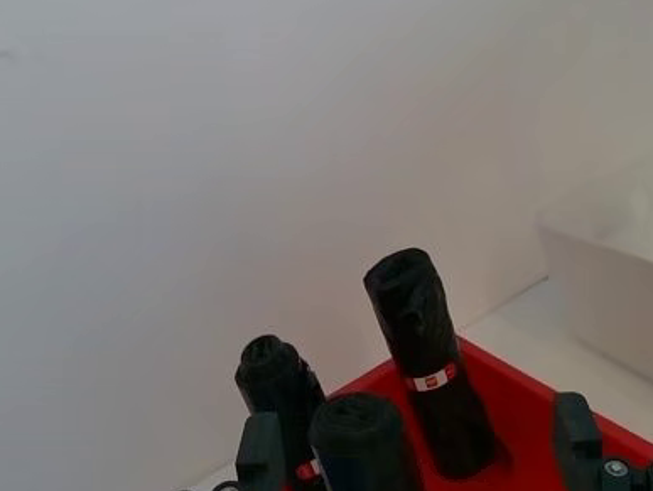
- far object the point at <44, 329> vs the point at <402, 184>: point at <402, 184>
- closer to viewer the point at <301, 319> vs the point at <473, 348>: point at <473, 348>
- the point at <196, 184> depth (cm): 49.6
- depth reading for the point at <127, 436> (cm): 51.9
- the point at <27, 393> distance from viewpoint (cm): 48.1
